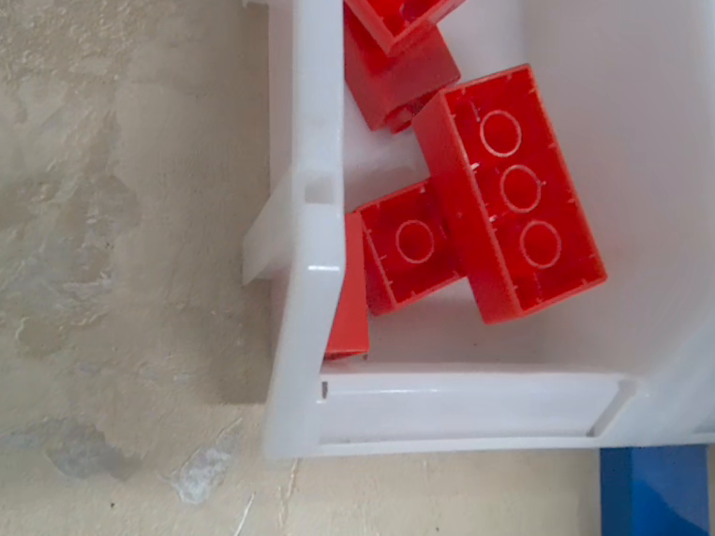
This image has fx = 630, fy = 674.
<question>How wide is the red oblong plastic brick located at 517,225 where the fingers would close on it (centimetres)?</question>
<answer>3.8cm</answer>
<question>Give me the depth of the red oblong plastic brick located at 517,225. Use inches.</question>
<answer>7.2in</answer>
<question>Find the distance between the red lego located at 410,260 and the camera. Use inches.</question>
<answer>7.7in</answer>
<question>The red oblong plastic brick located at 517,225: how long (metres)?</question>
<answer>0.064m</answer>
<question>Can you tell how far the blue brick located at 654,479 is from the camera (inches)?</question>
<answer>8.6in</answer>
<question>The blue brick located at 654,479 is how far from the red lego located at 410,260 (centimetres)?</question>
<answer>11.5cm</answer>
